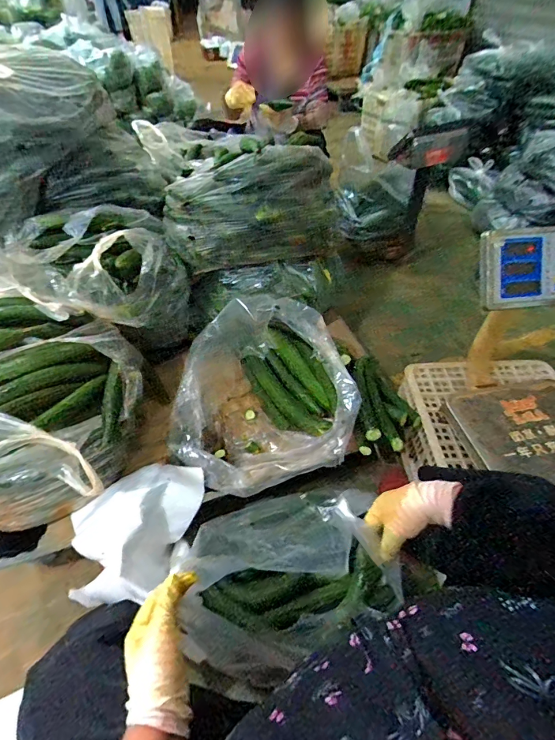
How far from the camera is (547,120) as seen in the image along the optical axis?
1.592 m

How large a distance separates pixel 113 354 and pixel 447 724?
76.6 cm

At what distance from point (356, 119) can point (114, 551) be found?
2.731 m

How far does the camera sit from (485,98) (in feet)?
6.046

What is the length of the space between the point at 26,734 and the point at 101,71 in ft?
9.164

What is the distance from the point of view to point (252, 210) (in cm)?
92.6

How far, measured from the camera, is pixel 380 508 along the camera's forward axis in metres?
0.518

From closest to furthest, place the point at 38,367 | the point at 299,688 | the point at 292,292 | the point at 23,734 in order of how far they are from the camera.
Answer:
the point at 299,688, the point at 23,734, the point at 38,367, the point at 292,292

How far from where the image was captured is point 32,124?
2.712ft

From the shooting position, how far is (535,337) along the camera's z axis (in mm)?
1811

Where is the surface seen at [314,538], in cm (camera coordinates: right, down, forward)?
(7.0, 31.9, 71.3)

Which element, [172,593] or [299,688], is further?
[172,593]

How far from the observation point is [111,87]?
217.3cm

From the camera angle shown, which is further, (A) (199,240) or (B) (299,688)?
(A) (199,240)

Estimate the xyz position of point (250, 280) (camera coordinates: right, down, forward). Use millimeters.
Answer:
(-73, -239, 1003)

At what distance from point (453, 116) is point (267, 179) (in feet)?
5.713

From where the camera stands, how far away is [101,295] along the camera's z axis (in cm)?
76.5

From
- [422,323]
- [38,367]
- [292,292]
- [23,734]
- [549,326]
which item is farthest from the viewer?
[549,326]

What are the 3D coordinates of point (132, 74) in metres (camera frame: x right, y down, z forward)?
(-0.847, -1.726, 2.194)

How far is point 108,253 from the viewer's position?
2.678 feet

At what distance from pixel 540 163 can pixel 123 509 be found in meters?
1.956

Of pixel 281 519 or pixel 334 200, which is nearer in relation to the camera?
pixel 281 519

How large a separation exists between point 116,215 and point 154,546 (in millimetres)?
792
